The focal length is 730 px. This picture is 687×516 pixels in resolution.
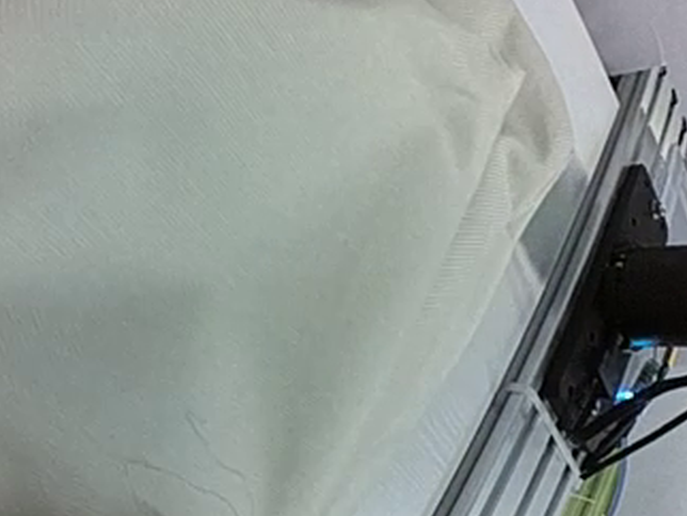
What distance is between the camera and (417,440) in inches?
13.12

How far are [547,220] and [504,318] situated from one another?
0.077m

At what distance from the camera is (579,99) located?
1.537 feet

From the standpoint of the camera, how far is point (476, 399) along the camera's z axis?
367mm

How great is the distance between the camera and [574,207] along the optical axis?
17.84 inches

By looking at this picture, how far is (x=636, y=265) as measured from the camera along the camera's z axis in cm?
42.5

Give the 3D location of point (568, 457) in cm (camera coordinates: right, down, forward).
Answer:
(13.6, 11.8, 41.1)

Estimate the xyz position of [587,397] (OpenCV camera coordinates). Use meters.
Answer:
(0.148, 0.083, 0.416)

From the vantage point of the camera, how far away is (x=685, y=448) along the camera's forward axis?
57.5 cm

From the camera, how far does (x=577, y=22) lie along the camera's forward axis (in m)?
0.477

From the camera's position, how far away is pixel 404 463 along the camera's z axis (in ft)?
1.070

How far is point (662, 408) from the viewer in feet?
1.702

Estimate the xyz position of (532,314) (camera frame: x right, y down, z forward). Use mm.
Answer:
(108, 32, 407)
